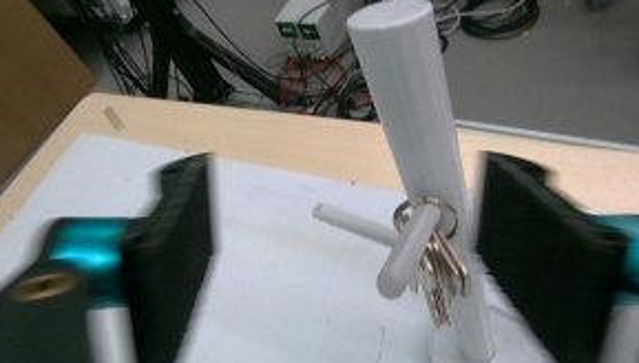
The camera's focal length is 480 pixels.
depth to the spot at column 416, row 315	33 centimeters
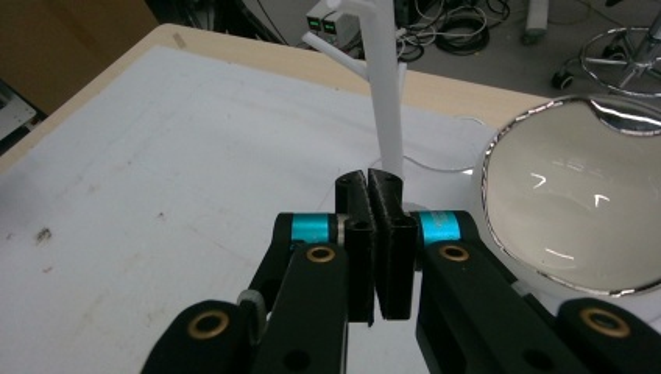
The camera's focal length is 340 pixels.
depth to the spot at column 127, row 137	48 centimeters
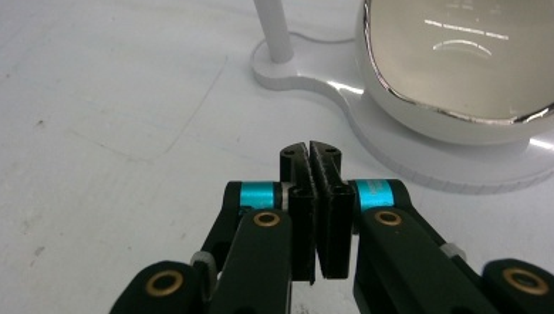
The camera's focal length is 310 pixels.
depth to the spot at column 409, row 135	22 centimeters
